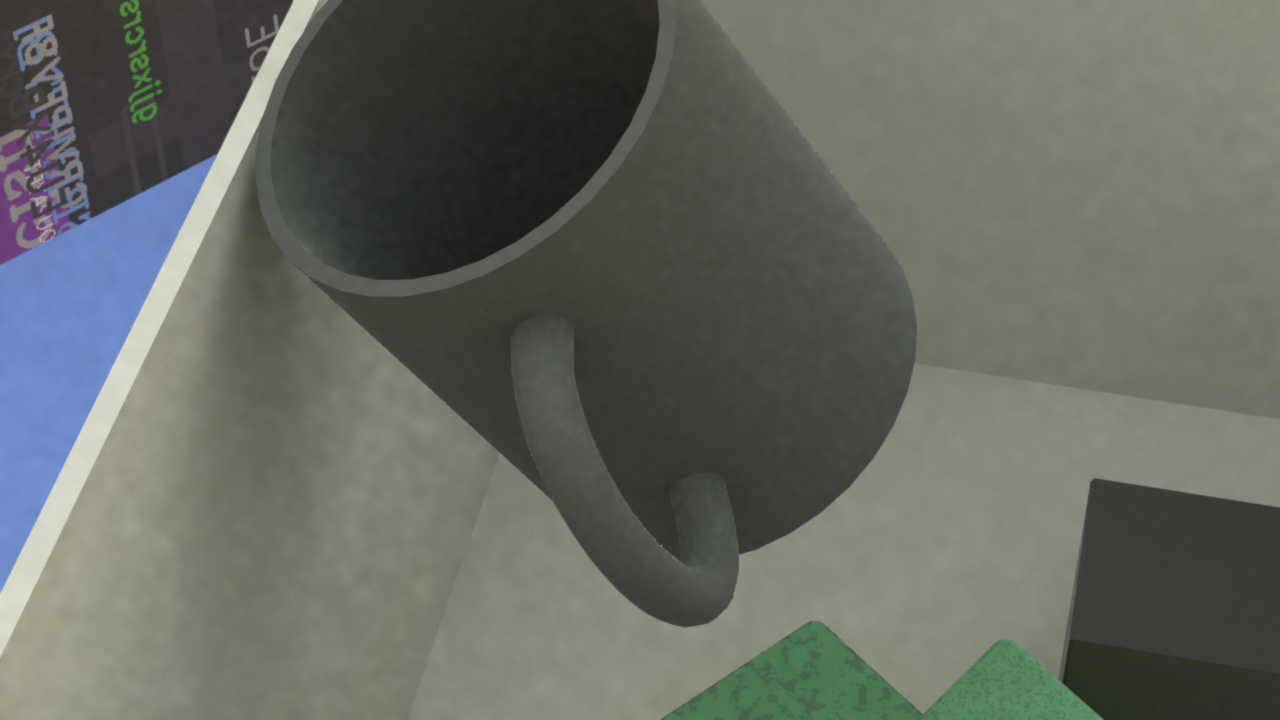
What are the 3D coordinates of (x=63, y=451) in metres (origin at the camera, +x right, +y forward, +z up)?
(-0.149, 0.705, -0.024)

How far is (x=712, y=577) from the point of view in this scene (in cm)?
45.0

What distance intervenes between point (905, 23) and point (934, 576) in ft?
0.446

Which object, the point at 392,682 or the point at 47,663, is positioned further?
the point at 392,682

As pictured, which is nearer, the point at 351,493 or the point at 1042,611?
the point at 351,493

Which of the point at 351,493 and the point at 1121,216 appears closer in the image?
the point at 351,493

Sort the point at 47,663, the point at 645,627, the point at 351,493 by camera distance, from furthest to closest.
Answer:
the point at 645,627 > the point at 351,493 > the point at 47,663

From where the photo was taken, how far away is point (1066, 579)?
2.198 feet

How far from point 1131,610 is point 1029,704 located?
5.7cm

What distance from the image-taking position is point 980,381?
2.352 ft

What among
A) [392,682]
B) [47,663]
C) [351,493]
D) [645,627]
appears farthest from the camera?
[645,627]

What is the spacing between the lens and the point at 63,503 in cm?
40.1

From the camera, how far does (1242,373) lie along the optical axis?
2.291 feet

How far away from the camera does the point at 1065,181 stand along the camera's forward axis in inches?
26.21

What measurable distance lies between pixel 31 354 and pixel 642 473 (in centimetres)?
30.8

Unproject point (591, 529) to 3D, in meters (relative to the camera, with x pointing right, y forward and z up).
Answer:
(-0.007, 0.420, -0.026)

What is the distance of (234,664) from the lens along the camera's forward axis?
49.4 centimetres

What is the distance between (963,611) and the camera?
0.663 m

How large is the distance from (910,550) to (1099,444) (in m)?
0.062

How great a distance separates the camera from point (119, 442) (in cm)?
41.6

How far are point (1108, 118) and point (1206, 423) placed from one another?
0.327 feet

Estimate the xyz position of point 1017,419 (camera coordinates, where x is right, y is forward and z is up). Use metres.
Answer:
(0.098, 0.707, -0.015)

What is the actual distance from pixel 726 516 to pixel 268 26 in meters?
0.504
